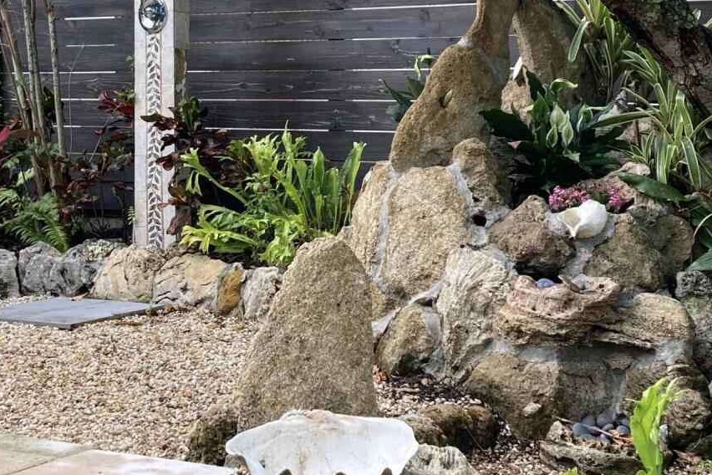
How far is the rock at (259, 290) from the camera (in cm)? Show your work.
Edge pixels: (267, 266), (249, 321)
True span ≈ 20.9 cm
Span in pixels = sqrt((267 - 249)^2 + (321 - 266)^2) = 58 px
Focal length ≈ 1350 px
Depth = focal length * true span / span in pixels = 1350 * 20.9 / 58 = 486.5 cm
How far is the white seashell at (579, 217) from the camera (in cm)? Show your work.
Edge pixels: (565, 228), (607, 210)
True span ≈ 11.9 cm
Span in pixels = sqrt((607 - 565)^2 + (228 - 210)^2) = 46 px
Depth = focal length * true span / span in pixels = 1350 * 11.9 / 46 = 349.2 cm
